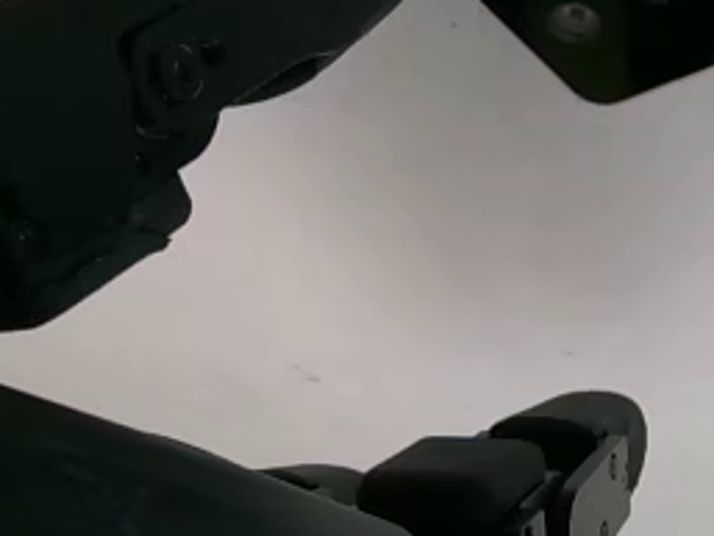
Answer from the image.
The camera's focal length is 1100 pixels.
Estimate the distance between the camera and the spot at (623, 70). Answer in a sentence.
Looking through the camera, the spot at (623, 70) is about 19.5 cm away.
I'd like to know the distance between the spot at (540, 151) and the spot at (543, 98). Answer in a sentence.
A string stretched from the spot at (540, 151) to the spot at (543, 98) would measure 1.9 cm.
How far away from the viewer does the spot at (387, 204) sit? Answer in a sentence.
The depth of the spot at (387, 204) is 29.5 cm.
Can you tell how far the spot at (590, 37) is from the camera? Answer in a sentence.
The camera sees the spot at (590, 37) at a depth of 19.2 cm.
From this vantage point, how far off is the spot at (412, 404)? Answer in a sentence.
Relative to the camera, the spot at (412, 404) sits at a depth of 39.8 cm.
Give me the range from the camera to the spot at (540, 151). Answer in a sentence.
The distance from the camera to the spot at (540, 151) is 25.5 cm.
Pick the farther one: the spot at (543, 98) or the spot at (393, 315). Answer in a sentence.
Of the spot at (543, 98) and the spot at (393, 315), the one farther from the camera is the spot at (393, 315).
